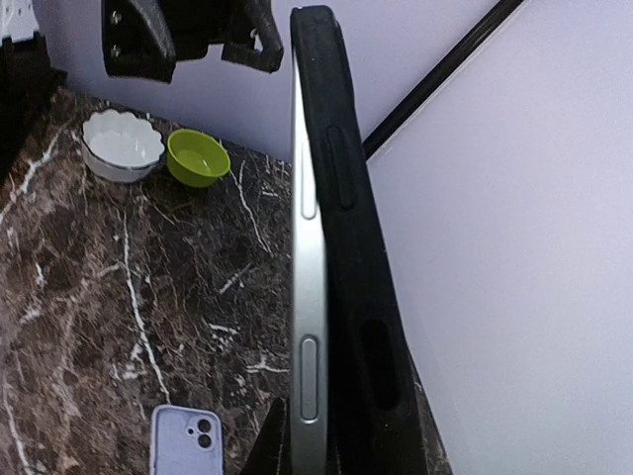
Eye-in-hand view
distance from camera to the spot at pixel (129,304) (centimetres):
35
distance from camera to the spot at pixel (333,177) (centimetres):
7
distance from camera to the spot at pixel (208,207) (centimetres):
53
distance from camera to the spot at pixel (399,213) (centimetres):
76
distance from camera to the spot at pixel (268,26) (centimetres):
15
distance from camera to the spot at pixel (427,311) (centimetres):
65
